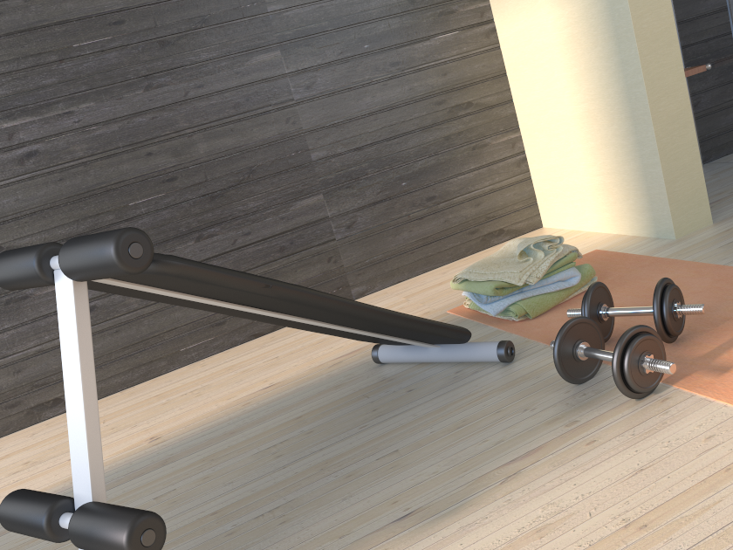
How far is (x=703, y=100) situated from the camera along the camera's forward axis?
12.8ft

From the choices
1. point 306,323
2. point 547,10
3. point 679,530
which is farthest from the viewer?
point 547,10

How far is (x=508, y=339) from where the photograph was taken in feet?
8.01

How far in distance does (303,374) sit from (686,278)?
51.8 inches

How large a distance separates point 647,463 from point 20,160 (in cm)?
240

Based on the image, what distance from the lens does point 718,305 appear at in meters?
2.21

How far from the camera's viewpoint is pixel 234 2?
10.2ft

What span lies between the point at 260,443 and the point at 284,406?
234 millimetres

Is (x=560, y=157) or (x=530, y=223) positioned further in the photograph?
(x=530, y=223)

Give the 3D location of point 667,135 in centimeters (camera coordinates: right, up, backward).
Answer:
(114, 53, -288)

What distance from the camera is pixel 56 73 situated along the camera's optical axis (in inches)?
114

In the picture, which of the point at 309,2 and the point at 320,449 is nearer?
the point at 320,449

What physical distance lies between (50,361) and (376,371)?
1330 millimetres

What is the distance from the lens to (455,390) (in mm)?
2175

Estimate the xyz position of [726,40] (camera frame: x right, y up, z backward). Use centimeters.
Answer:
(174, 113, -366)

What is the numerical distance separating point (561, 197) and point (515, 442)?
1.98 metres

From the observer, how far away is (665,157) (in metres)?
2.89

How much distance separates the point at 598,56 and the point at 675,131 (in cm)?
42

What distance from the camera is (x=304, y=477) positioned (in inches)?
76.1

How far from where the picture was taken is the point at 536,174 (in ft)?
12.0

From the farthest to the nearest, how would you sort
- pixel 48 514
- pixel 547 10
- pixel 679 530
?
pixel 547 10 → pixel 48 514 → pixel 679 530

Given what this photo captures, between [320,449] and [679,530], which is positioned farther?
[320,449]

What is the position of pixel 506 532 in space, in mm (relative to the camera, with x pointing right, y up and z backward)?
(265, -488, -1470)
